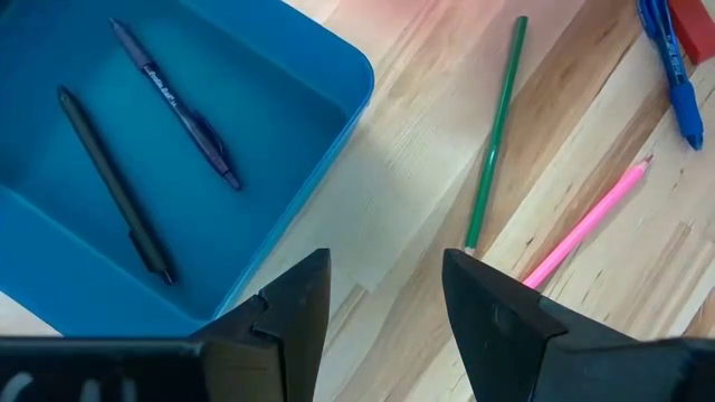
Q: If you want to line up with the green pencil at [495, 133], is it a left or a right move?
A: Right.
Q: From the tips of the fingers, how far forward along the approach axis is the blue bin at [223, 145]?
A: Roughly 13.8 centimetres.
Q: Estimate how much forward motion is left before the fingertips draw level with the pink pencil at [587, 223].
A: Roughly 11.9 centimetres.
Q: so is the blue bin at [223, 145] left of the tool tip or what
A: Yep.
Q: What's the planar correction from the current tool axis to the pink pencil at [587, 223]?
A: Right by 13.7 centimetres; down by 3.6 centimetres.
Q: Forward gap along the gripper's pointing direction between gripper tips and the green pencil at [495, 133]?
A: Roughly 14.5 centimetres.
